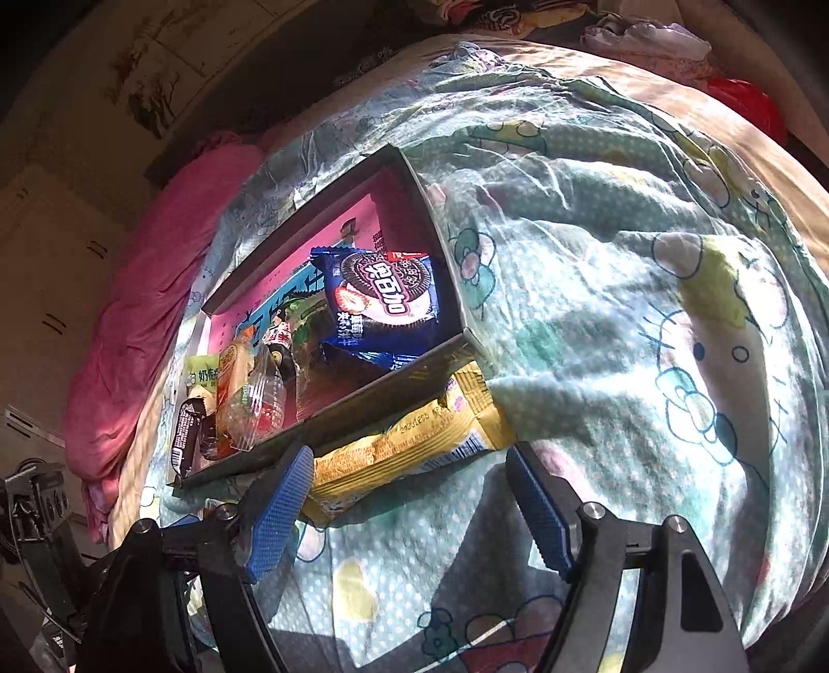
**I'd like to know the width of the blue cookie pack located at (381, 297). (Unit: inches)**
Something like 1.7 in.

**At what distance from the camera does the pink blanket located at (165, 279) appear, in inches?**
The pink blanket located at (165, 279) sits about 22.3 in away.

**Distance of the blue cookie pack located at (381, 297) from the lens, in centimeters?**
It's 12.9 cm away.

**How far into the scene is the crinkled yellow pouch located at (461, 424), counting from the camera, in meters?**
Roughly 0.116 m from the viewpoint.

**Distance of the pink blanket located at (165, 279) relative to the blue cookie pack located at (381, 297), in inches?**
They're about 28.8 in apart.

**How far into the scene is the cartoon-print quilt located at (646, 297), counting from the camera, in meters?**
Depth: 0.112 m.

